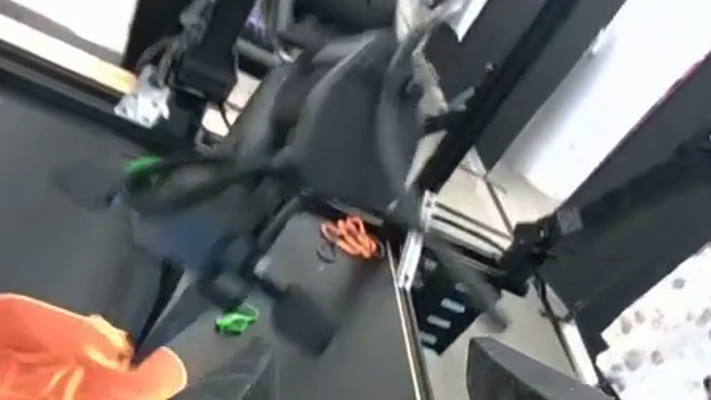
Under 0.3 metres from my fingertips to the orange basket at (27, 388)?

no

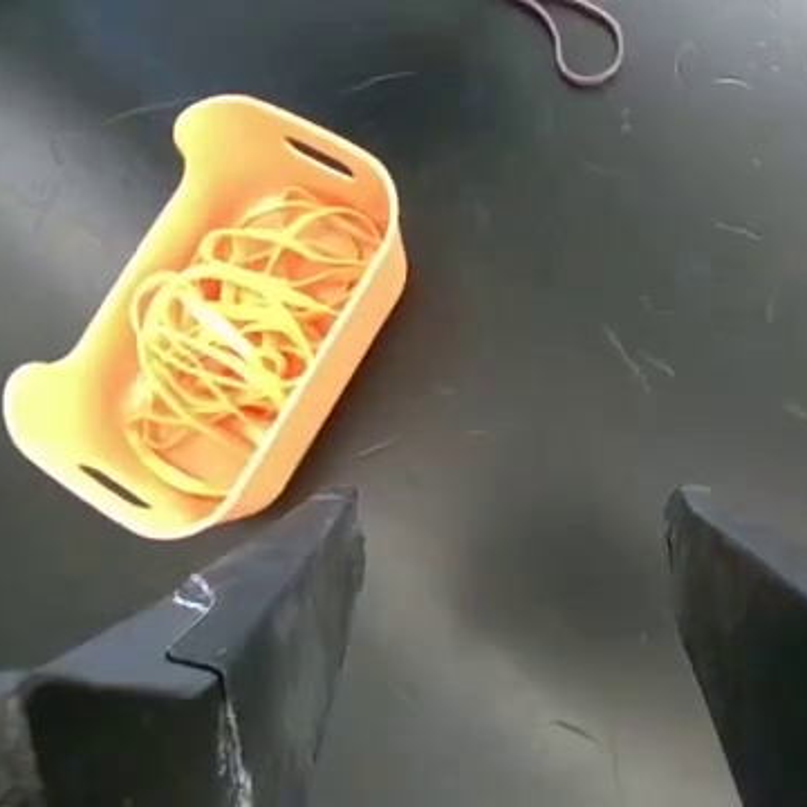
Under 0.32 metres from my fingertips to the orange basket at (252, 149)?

yes

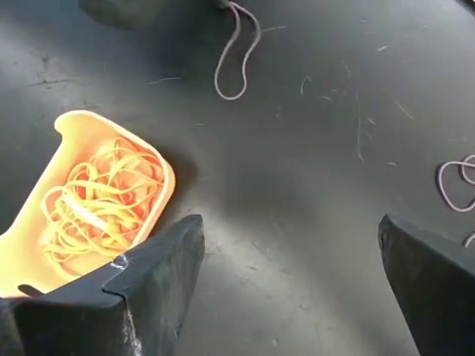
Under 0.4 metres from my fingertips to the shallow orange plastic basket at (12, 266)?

yes

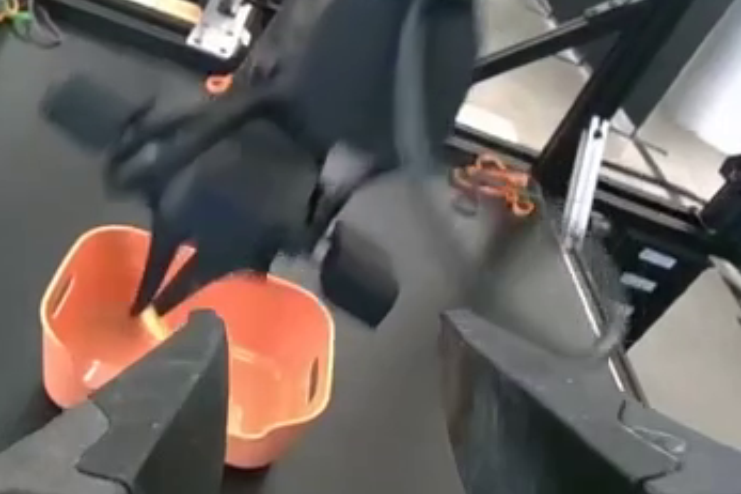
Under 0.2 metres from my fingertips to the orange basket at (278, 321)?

no

